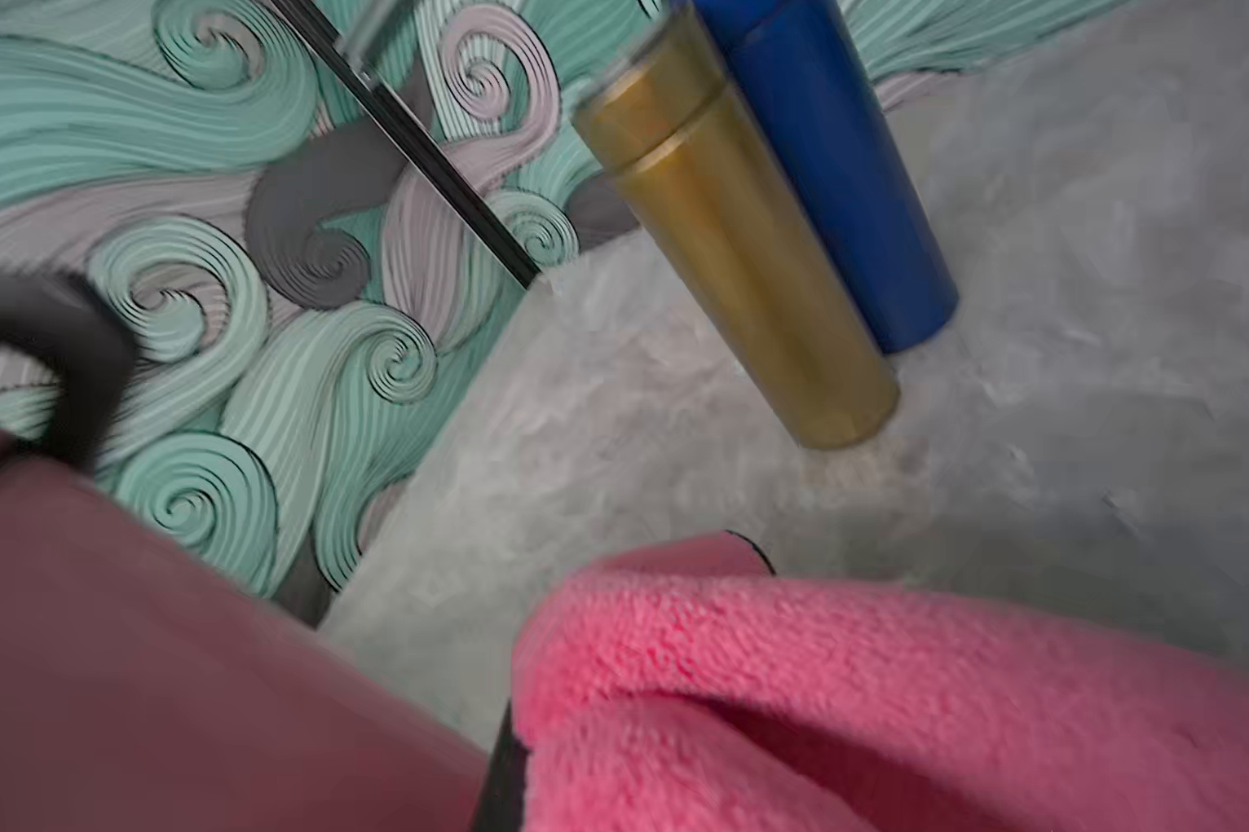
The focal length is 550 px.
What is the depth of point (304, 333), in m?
0.718
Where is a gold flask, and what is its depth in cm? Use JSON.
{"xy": [665, 122], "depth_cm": 22.2}
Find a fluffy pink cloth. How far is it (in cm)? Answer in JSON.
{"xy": [779, 771], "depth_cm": 6.0}
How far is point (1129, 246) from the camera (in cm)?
27.9
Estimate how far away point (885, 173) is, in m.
0.275
